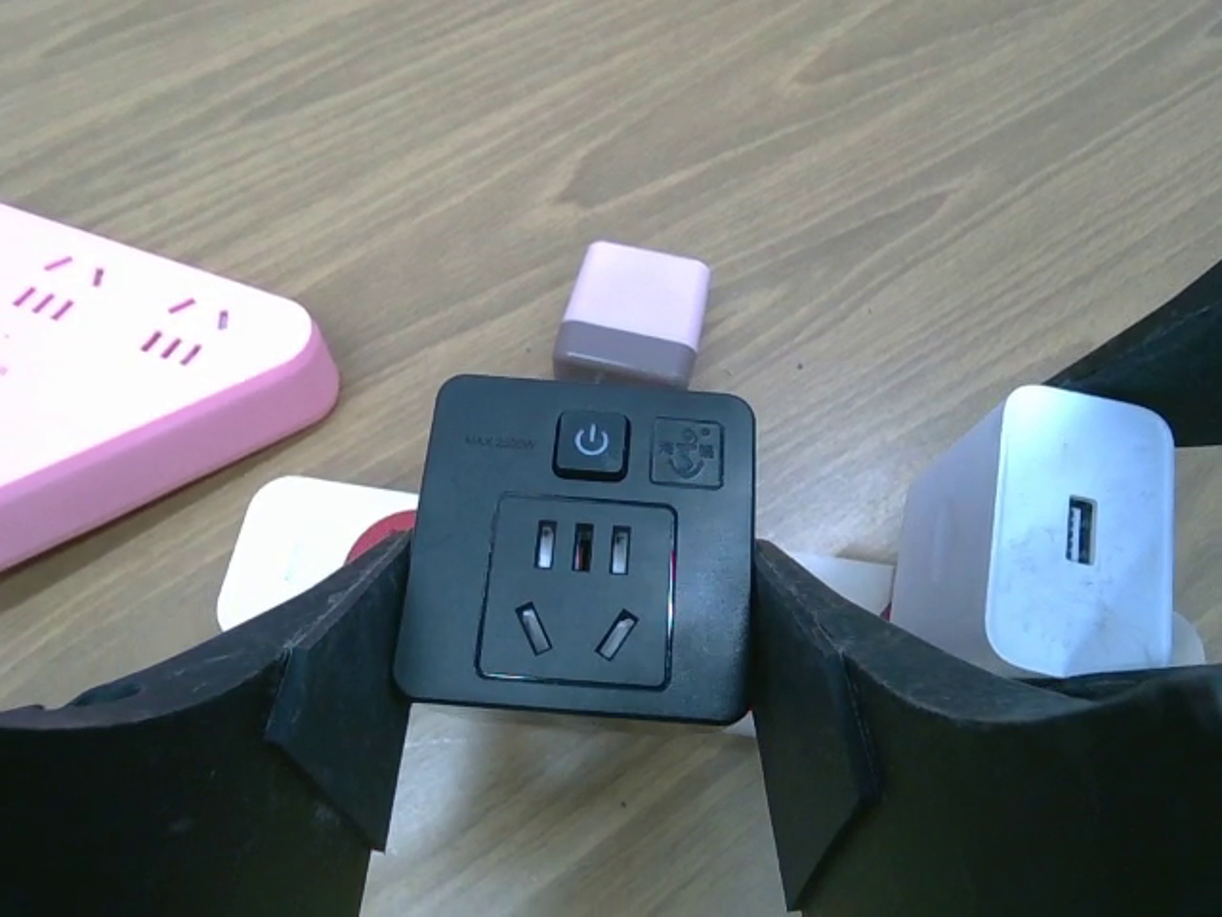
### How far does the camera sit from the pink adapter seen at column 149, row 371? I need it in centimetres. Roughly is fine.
20 centimetres

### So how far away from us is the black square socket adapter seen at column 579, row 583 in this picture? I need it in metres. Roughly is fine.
0.12 metres

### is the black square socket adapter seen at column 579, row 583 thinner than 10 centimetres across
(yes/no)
yes

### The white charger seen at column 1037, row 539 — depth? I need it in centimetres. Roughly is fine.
13 centimetres

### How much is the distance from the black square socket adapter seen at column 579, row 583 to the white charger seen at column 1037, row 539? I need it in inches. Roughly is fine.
3 inches

